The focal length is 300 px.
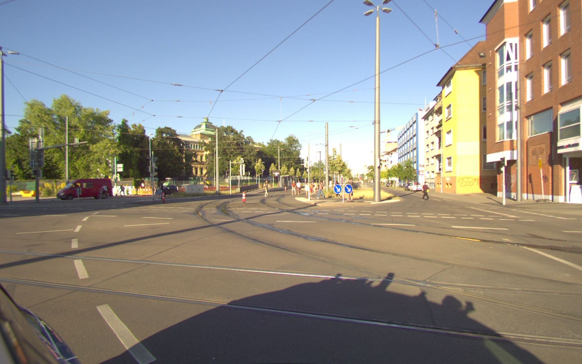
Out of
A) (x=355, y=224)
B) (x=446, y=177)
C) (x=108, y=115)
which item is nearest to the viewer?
(x=355, y=224)

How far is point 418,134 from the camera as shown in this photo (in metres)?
72.8

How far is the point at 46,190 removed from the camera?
180 feet

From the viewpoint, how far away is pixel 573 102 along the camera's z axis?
61.9ft

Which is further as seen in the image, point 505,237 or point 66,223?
point 66,223

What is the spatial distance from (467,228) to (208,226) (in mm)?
8436

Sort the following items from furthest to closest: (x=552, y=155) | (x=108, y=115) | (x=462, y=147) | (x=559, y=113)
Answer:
(x=108, y=115), (x=462, y=147), (x=552, y=155), (x=559, y=113)

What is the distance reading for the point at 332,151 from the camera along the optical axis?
145 ft

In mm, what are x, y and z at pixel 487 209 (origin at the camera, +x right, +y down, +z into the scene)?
(11309, 1559, 17002)

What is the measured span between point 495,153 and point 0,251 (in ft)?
108

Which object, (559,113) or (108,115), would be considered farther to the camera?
(108,115)

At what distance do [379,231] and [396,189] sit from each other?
71855 millimetres

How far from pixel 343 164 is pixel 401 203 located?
3206 centimetres

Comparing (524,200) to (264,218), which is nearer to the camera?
(264,218)

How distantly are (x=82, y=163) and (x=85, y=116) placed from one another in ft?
33.5

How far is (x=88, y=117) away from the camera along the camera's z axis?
224 ft

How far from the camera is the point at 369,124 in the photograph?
22.9 meters

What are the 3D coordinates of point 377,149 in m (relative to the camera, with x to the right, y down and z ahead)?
(6.73, -2.29, 22.40)

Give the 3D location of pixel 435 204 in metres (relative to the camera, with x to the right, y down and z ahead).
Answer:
(10.16, 1.59, 20.63)

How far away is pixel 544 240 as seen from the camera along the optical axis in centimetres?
714

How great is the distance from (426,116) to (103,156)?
68.6 meters

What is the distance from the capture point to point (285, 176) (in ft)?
252

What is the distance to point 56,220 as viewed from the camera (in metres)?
13.4
